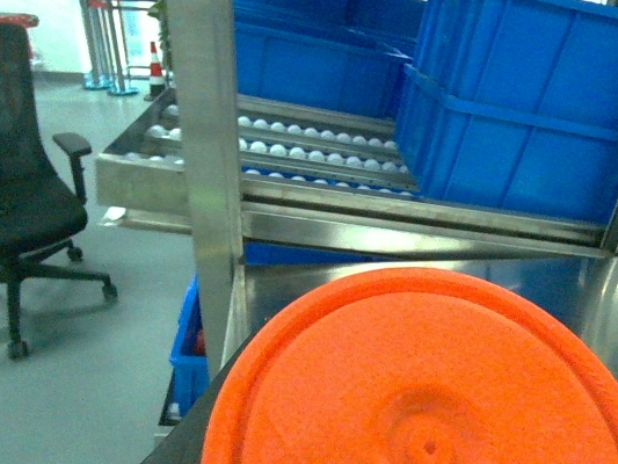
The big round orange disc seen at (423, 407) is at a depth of 7.1 centimeters.
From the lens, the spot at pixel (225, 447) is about 6.8 centimeters away.
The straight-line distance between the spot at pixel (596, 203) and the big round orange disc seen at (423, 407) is 81.2 centimeters.
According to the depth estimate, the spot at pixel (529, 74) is 64.4 centimeters from the camera.
